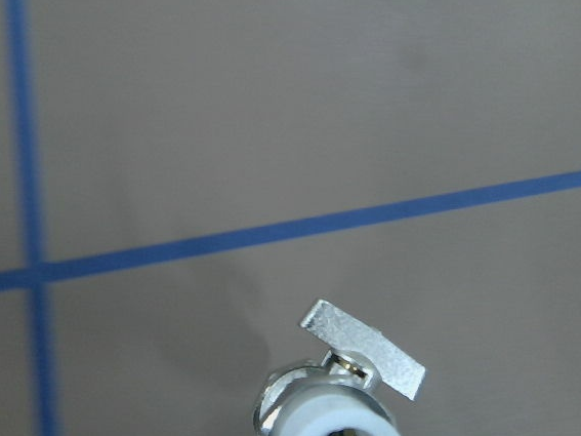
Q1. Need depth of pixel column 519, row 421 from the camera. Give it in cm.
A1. 26.5cm

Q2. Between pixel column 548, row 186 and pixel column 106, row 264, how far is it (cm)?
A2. 25.8cm

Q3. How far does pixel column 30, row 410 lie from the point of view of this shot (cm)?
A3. 23.1cm

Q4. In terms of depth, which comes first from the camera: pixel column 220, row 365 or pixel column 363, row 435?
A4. pixel column 363, row 435

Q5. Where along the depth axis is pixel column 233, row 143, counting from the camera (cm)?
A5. 26.2cm

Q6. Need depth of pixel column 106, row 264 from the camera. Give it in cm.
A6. 24.5cm

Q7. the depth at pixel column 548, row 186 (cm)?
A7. 28.7cm

